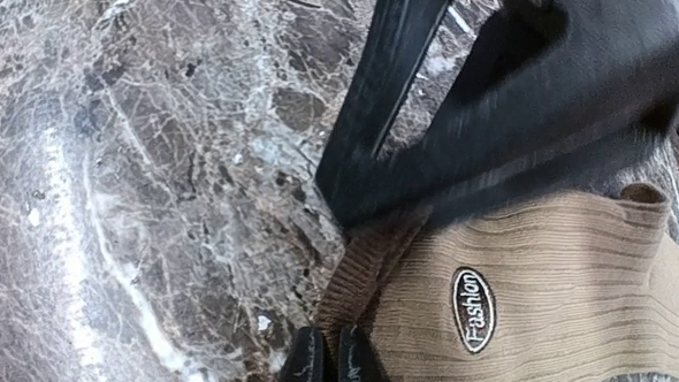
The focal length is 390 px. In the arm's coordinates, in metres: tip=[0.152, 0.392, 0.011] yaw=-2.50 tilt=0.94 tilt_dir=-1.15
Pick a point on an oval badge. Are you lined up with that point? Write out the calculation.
Oval badge: at (473, 304)
Spot straight below the gripper: (330, 344)
Gap right in the picture ≈ 0.049 m
Gap up in the picture ≈ 0.009 m
Picture right, in the arm's axes = (cos(yaw), sin(yaw)) = (cos(-2.50), sin(-2.50)) = (-0.801, -0.598)
Picture up, in the arm's axes = (-sin(yaw), cos(yaw)) = (0.598, -0.801)
Move = gap right · picture right + gap up · picture up = 0.049 · (-0.801, -0.598) + 0.009 · (0.598, -0.801) = (-0.034, -0.037) m
Target = tip + move = (0.152, 0.392) + (-0.034, -0.037) = (0.118, 0.355) m
Length of the move = √((-0.034)² + (-0.037)²) = 0.050 m
Lined up (within 0.02 m)? 0.050 ≥ 0.02, so no
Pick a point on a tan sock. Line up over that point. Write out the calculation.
Tan sock: at (596, 298)
Spot straight below the gripper: (330, 344)
Gap right in the picture ≈ 0.114 m
Gap up in the picture ≈ 0.004 m
Picture right, in the arm's axes = (cos(yaw), sin(yaw)) = (cos(-2.50), sin(-2.50)) = (-0.801, -0.598)
Picture up, in the arm's axes = (-sin(yaw), cos(yaw)) = (0.598, -0.801)
Move = gap right · picture right + gap up · picture up = 0.114 · (-0.801, -0.598) + 0.004 · (0.598, -0.801) = (-0.089, -0.071) m
Target = tip + move = (0.152, 0.392) + (-0.089, -0.071) = (0.063, 0.321) m
Length of the move = √((-0.089)² + (-0.071)²) = 0.114 m
Lined up to begin with (within 0.02 m)? 0.114 ≥ 0.02, so no
